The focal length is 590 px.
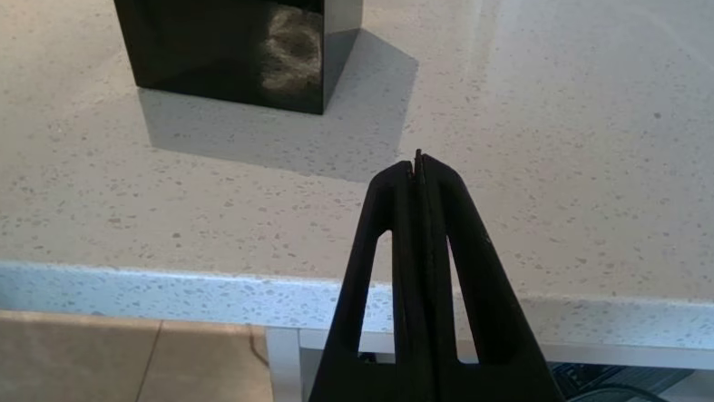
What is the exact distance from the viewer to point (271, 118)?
37.2 cm

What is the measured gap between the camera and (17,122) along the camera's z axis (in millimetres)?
361

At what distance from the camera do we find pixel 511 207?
0.324 metres

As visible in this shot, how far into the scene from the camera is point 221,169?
13.25 inches

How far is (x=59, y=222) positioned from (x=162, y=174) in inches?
2.30

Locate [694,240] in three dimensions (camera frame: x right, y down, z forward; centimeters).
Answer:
(18.3, 2.2, 31.4)

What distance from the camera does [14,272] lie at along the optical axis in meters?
0.286

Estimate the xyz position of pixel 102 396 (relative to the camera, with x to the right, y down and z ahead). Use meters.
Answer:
(-0.483, 0.370, 1.118)

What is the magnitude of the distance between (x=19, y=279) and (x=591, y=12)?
0.472 meters

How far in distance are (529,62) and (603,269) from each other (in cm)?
19.7

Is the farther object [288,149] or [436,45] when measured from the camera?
[436,45]

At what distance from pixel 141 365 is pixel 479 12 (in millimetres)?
975

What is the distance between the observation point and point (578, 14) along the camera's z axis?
0.496 meters

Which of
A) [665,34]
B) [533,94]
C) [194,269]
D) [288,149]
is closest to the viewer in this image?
[194,269]

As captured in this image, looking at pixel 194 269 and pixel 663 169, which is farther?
pixel 663 169

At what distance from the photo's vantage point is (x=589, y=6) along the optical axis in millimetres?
509

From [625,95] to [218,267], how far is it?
30.5 cm

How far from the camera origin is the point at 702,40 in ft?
1.570

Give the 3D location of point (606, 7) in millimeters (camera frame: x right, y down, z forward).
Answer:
(220, -170, 511)

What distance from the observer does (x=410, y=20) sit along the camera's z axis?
18.74 inches

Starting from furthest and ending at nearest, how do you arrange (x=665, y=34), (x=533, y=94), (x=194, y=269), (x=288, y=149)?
(x=665, y=34) > (x=533, y=94) > (x=288, y=149) > (x=194, y=269)

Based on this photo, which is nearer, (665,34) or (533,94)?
(533,94)

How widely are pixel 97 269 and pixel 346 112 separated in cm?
17.7
